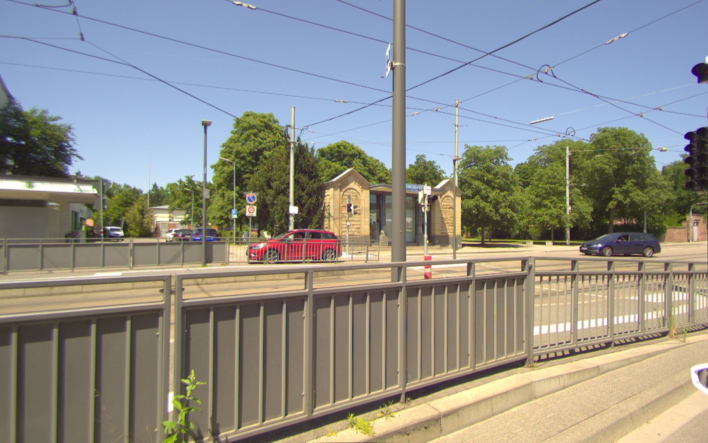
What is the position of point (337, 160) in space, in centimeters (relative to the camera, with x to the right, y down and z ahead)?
(-238, -744, 4421)

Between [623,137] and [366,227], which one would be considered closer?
[366,227]

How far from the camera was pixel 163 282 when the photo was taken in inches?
363

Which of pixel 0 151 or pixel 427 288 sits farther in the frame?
pixel 0 151

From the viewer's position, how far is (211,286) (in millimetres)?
9181

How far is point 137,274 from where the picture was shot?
893 centimetres

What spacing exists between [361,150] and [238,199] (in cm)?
1684

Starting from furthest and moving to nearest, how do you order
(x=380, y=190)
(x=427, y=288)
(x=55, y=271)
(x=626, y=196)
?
(x=626, y=196)
(x=380, y=190)
(x=55, y=271)
(x=427, y=288)

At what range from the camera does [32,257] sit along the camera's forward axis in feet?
32.8

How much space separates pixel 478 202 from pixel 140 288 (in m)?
27.5

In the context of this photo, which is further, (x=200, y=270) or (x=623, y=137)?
(x=623, y=137)

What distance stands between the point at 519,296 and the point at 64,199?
27.8 meters

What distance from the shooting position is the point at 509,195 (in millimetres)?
31729

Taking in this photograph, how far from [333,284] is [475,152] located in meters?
28.1

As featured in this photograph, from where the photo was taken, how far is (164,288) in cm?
880

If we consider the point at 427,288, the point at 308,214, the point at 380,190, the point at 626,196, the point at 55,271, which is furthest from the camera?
the point at 626,196

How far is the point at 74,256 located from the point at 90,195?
45.3 feet

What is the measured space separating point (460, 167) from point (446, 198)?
6.92 meters

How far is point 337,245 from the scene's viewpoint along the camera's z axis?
16.5m

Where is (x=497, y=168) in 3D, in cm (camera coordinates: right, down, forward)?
(1269, -480, 3281)

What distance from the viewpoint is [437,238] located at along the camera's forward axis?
2878 centimetres

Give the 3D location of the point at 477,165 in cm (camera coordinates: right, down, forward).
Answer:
(1169, -545, 3523)

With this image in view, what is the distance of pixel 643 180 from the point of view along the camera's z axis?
148 feet
